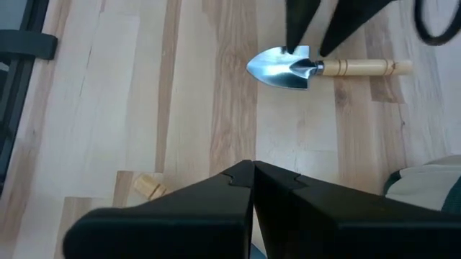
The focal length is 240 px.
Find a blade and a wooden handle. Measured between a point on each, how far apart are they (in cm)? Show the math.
Blade: pixel (269, 67), depth ~ 25.6 cm
Wooden handle: pixel (343, 67), depth ~ 25.9 cm
Offset in the image plane ~ 8.2 cm
Depth offset = 25.9 - 25.6 = 0.3 cm
Distance = sqrt(offset in the image plane**2 + depth offset**2) = sqrt(8.2**2 + 0.3**2) = 8.2 cm
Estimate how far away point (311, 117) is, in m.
0.251
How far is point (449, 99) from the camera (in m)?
0.270
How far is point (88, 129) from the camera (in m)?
0.228
